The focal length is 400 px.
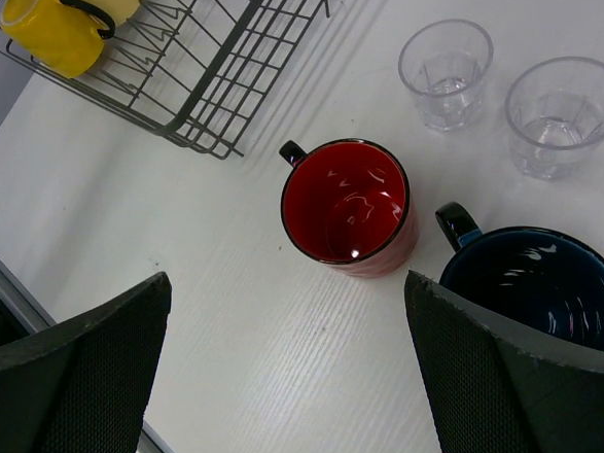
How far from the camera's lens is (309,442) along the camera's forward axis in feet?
1.027

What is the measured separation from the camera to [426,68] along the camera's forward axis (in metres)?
0.323

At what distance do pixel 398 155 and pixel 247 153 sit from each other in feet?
0.503

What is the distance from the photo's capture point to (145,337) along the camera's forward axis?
0.122 meters

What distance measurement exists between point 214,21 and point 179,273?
1.008 feet

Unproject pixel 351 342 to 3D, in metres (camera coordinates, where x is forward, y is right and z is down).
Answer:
(0.322, 0.039, 0.093)

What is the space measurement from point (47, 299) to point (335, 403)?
1.200 ft

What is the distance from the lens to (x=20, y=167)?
1.838 feet

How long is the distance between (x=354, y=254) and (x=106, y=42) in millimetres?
467

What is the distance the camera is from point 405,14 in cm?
39.0

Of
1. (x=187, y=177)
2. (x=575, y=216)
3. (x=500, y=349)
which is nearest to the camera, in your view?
(x=500, y=349)

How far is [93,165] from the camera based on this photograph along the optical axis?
50.0 cm

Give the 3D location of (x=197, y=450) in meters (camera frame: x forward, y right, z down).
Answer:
(0.345, -0.092, 0.195)

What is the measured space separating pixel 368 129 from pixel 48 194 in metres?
0.425

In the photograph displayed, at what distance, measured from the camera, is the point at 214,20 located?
19.03 inches

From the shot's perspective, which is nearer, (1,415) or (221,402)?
(1,415)

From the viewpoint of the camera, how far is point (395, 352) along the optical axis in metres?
0.308

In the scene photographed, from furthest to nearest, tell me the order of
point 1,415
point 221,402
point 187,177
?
point 187,177 → point 221,402 → point 1,415

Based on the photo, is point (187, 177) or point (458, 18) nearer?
point (458, 18)

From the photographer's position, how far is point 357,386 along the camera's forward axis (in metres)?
0.311

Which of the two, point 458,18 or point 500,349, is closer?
point 500,349

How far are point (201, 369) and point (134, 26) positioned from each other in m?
0.446

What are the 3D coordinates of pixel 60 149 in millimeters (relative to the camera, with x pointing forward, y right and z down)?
(535, -329, -104)
